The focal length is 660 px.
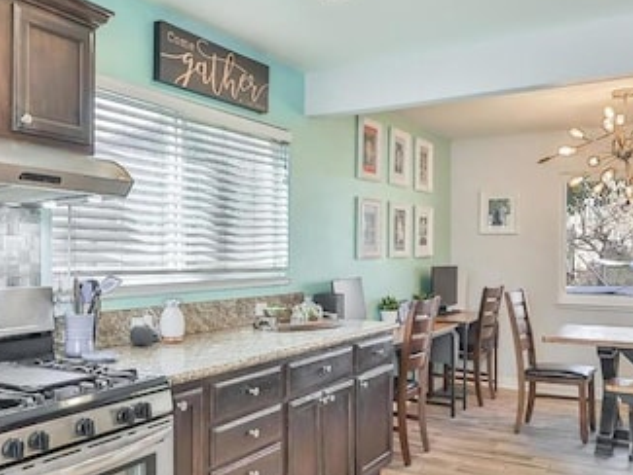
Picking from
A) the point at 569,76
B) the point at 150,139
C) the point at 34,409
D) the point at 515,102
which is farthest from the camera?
the point at 515,102

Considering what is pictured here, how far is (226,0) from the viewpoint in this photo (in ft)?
10.5

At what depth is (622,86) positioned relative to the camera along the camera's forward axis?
16.1 feet

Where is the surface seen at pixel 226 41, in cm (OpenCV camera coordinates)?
(-51, -108, 370)

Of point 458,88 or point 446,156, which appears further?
point 446,156

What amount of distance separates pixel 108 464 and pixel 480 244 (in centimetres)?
579

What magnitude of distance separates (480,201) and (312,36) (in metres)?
3.79

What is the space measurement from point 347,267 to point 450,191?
8.60 ft

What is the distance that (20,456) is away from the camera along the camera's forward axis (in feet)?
4.97

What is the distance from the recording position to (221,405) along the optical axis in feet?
7.83

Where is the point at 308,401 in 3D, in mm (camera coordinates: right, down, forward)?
(-41, 751, 2979)

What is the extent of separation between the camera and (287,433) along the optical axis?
9.25 feet

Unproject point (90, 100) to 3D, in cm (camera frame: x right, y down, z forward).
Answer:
(-83, -50, 235)

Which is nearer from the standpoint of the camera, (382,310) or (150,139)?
(150,139)

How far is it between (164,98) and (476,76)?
73.1 inches

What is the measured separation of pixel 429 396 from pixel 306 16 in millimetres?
3472

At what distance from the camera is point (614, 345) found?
14.4 feet

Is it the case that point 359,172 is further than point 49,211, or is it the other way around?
point 359,172

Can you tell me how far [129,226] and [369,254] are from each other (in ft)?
8.45

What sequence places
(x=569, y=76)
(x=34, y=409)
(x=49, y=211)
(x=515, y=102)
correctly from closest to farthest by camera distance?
(x=34, y=409) → (x=49, y=211) → (x=569, y=76) → (x=515, y=102)

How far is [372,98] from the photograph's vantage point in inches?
168

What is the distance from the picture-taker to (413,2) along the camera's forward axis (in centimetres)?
333

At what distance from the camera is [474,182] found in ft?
23.3
